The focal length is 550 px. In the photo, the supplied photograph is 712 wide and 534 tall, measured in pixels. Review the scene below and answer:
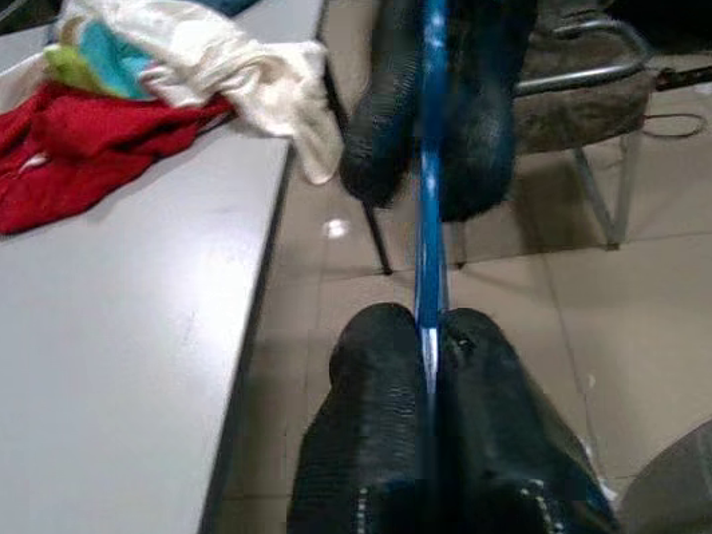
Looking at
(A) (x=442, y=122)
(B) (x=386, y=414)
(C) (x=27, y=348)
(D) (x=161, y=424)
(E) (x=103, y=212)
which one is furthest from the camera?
(E) (x=103, y=212)

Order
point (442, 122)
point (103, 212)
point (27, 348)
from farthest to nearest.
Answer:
1. point (103, 212)
2. point (27, 348)
3. point (442, 122)

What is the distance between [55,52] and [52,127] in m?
0.103

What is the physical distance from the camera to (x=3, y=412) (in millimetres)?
346

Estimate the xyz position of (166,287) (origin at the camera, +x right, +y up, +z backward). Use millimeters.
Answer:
(-134, -15, -390)

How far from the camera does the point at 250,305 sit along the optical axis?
1.171 feet

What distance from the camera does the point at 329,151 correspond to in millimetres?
532

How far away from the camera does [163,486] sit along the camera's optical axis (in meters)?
0.276

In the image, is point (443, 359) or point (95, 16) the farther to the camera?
point (95, 16)

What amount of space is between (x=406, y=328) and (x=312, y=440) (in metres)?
0.026

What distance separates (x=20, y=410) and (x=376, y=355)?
352mm

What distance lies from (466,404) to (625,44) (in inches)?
51.05

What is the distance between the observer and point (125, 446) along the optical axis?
30.1 centimetres

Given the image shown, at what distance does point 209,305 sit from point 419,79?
281 mm

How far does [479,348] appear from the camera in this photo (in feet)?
0.256

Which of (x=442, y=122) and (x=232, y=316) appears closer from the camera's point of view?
(x=442, y=122)

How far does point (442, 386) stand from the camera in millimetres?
77

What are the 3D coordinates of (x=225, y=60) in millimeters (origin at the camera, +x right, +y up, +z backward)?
(-125, 197, -532)

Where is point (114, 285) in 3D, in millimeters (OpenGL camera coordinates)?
(-178, -14, -407)

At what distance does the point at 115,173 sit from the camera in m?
0.497

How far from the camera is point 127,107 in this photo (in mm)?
545

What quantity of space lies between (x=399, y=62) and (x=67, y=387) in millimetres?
320

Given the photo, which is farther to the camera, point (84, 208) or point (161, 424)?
point (84, 208)
